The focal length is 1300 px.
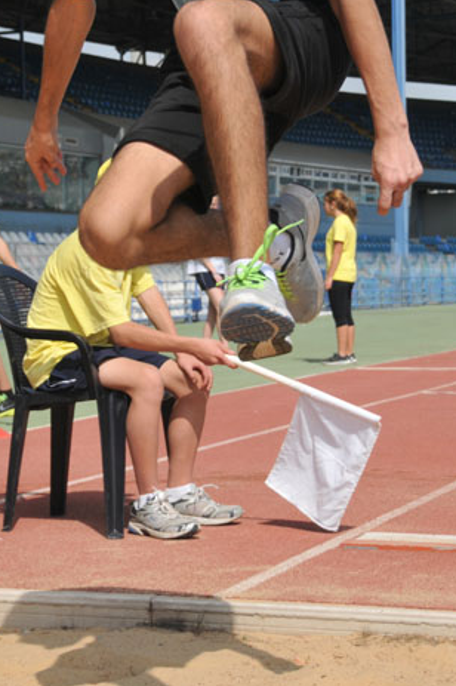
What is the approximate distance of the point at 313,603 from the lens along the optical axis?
4061mm

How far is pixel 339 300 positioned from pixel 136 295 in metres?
8.58

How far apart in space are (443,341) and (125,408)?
46.4ft

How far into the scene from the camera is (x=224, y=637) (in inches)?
154

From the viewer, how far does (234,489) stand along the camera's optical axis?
6659mm

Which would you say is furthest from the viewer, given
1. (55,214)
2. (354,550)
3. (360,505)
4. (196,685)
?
(55,214)

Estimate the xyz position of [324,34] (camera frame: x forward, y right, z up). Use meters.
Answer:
(3.17, 0.24, 0.75)

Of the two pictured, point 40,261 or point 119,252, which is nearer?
point 119,252

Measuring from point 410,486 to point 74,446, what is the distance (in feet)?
8.50

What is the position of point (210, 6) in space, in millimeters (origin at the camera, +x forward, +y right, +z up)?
(2984, -38, 779)

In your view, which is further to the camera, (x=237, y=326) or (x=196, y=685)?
(x=196, y=685)

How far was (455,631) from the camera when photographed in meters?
3.82

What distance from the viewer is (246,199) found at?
2.97 m

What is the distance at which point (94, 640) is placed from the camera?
3.93 m

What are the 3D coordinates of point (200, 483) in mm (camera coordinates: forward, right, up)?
(6948, -146, -739)

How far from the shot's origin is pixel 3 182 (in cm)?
3290

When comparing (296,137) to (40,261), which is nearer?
(40,261)

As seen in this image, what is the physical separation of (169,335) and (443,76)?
57025mm

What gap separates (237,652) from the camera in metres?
3.74

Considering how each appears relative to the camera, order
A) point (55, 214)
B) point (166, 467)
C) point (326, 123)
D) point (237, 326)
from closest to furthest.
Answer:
point (237, 326)
point (166, 467)
point (55, 214)
point (326, 123)

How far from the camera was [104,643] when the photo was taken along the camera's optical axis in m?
3.88

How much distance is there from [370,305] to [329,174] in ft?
41.3

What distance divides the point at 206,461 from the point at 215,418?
7.15 ft
